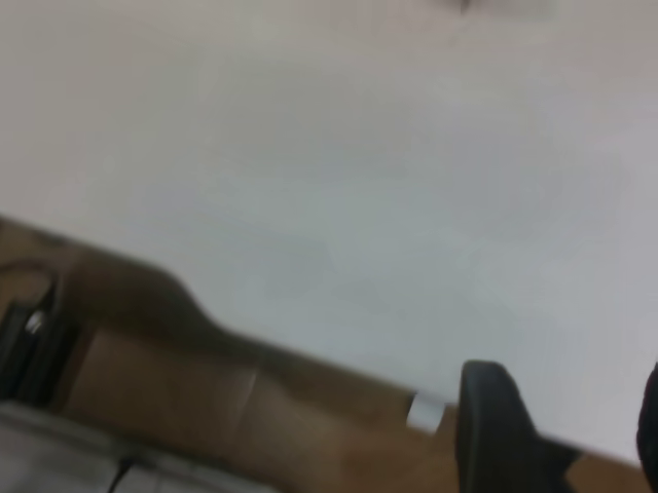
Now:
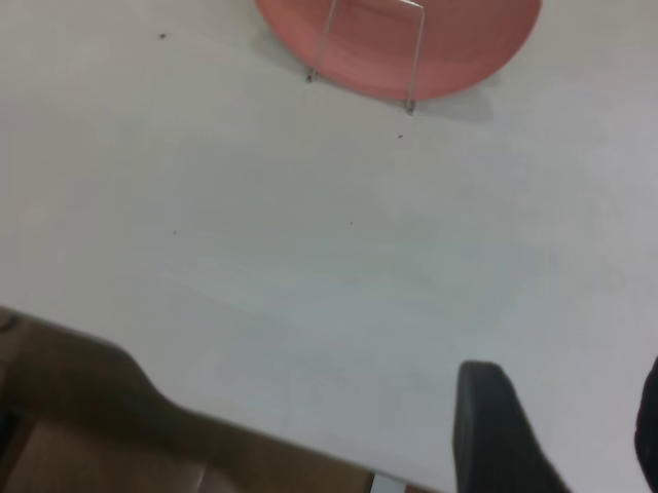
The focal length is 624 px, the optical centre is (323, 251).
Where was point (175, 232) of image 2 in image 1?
[217, 154]
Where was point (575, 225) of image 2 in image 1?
[641, 136]
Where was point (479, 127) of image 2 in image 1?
[540, 29]
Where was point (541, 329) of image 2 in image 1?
[599, 248]
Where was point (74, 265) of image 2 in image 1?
[120, 189]
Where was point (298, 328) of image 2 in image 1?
[345, 250]
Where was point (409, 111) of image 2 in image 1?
[463, 13]
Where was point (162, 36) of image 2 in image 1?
out of view
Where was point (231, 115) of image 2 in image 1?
[271, 25]
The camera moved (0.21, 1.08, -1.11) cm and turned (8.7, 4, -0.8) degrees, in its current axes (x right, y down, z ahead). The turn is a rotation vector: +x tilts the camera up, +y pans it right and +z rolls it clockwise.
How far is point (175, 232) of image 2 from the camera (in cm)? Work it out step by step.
Match in image 1: (217, 154)
Lens distortion: small
Corrected for the turn = (217, 154) rotated by (-8.7, -4, 0.8) degrees = (174, 247)
Parallax in y = 247 - 232 = 15 px
Pixels from centre = 247 - 251 = -4 px
Depth = (focal length · move down - pixels from centre · move ahead) / parallax = (624 · 1.08 - (-4) · (-1.11)) / 15 = (673.92 - 4.44) / 15 = 669.48 / 15 = 44.6 cm
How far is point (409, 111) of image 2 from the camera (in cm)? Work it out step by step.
Match in image 1: (463, 13)
Lens distortion: small
Corrected for the turn = (463, 13) rotated by (-8.7, -4, 0.8) degrees = (415, 120)
Parallax in y = 120 - 111 = 9 px, too small to triangulate
Estimated depth ≈ 49.5 cm
